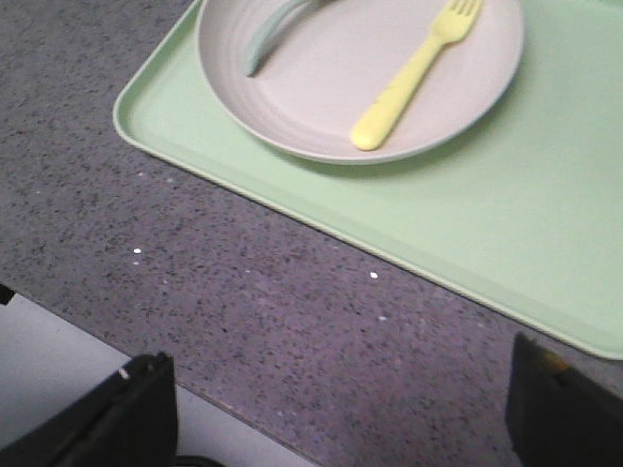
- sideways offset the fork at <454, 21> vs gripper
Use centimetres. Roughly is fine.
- right: 9 centimetres
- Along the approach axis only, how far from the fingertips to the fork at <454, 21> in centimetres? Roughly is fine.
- 33 centimetres
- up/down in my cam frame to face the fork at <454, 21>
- up
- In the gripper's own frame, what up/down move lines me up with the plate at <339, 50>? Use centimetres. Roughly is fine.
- up: 7 centimetres
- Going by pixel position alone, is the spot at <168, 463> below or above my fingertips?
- below
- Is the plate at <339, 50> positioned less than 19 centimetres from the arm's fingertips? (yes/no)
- no
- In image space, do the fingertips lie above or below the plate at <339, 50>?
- below
